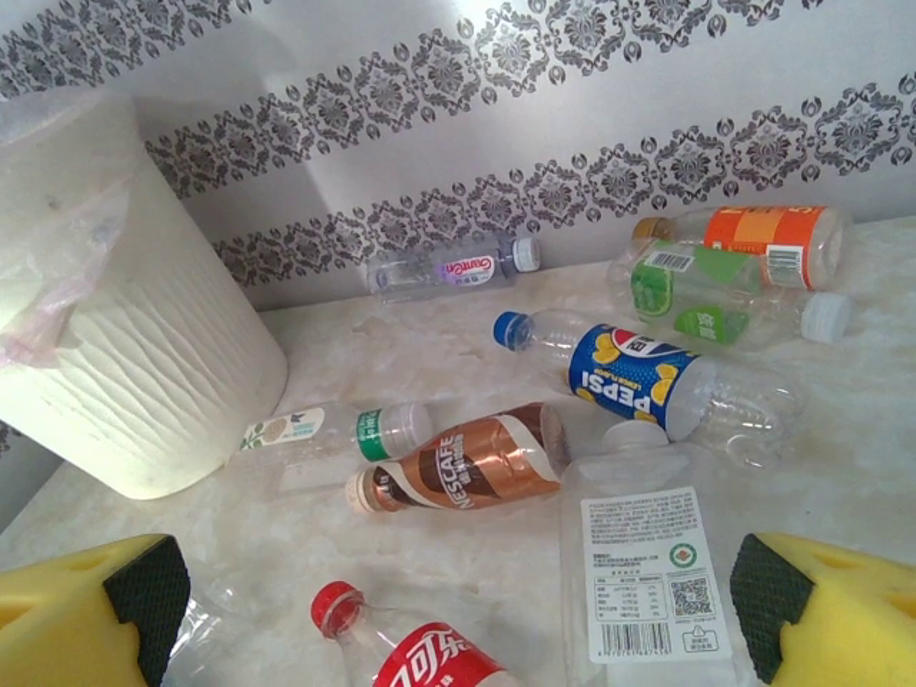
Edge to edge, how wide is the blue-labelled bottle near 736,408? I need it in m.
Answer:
0.052m
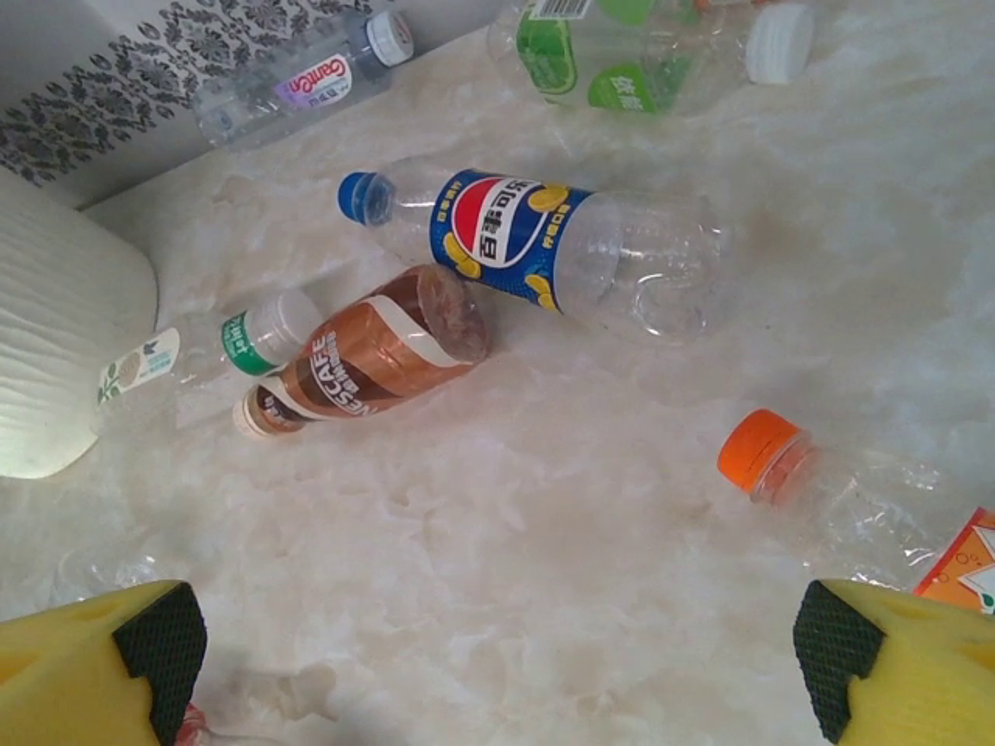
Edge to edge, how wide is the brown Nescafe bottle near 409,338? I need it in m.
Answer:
0.053m
